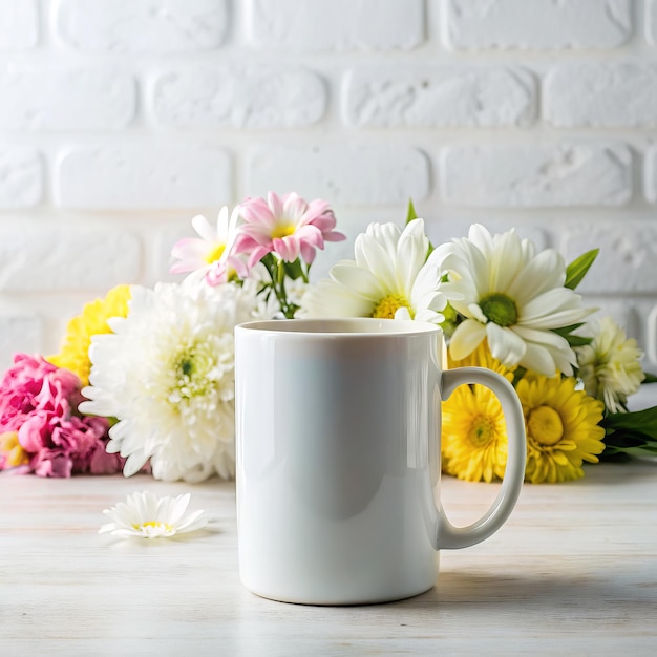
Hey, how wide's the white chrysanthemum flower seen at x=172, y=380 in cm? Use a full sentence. To fit around the white chrysanthemum flower seen at x=172, y=380, the fingers should spread 9.5 cm.
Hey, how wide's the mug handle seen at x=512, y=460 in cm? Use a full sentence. To fit around the mug handle seen at x=512, y=460, the fingers should spread 3.9 cm.
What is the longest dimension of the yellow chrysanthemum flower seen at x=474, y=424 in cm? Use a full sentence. The length of the yellow chrysanthemum flower seen at x=474, y=424 is about 6.9 cm.
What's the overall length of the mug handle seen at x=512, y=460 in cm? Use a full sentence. In real life, the mug handle seen at x=512, y=460 is about 6.3 cm long.
